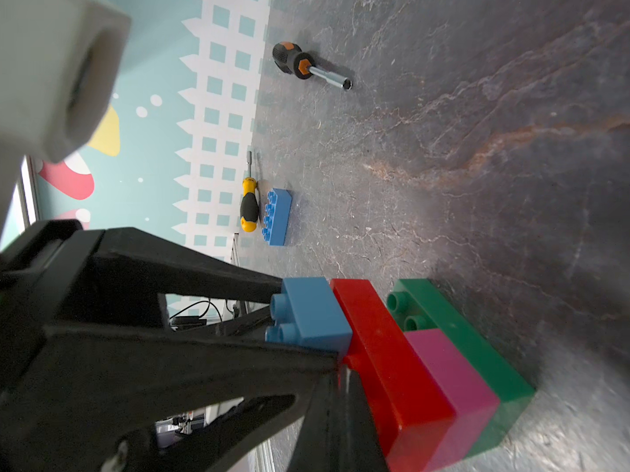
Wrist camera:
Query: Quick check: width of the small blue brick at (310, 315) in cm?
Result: ~3.0 cm
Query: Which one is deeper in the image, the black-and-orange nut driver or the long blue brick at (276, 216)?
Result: The long blue brick
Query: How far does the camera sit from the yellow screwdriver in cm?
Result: ~53.7 cm
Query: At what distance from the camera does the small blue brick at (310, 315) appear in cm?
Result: ~10.7 cm
